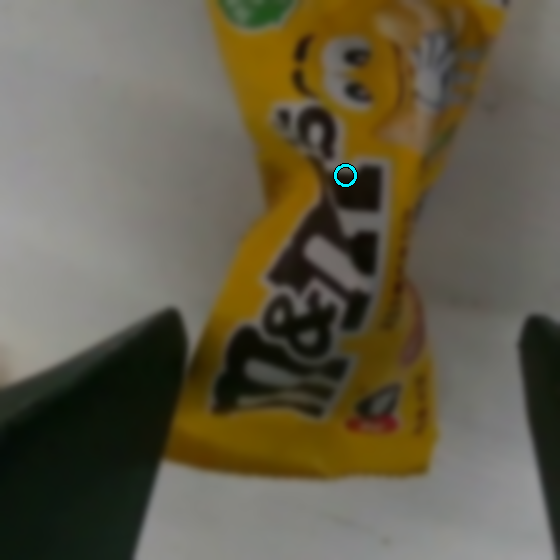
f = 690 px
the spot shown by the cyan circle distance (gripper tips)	4 cm
